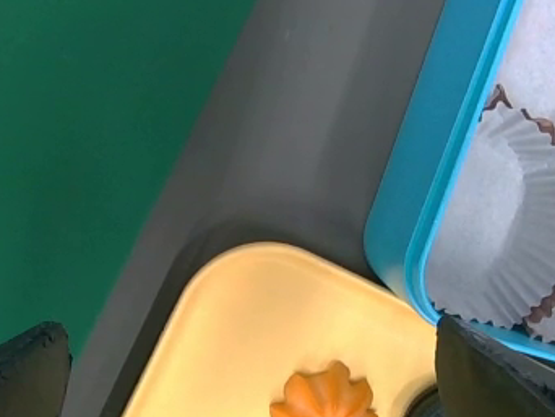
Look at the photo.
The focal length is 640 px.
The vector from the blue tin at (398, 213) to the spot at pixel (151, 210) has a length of 8 cm.
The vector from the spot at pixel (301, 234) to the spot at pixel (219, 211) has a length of 3 cm.
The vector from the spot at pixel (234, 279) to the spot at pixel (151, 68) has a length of 8 cm.
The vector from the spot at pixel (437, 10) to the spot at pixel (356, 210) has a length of 8 cm.
